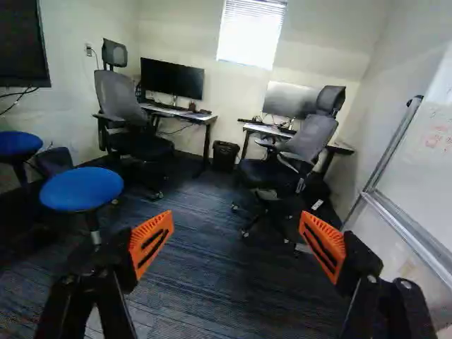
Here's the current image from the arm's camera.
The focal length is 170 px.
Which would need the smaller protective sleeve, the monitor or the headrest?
The headrest.
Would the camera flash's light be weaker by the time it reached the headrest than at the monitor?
No.
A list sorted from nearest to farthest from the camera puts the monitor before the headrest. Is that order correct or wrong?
Wrong.
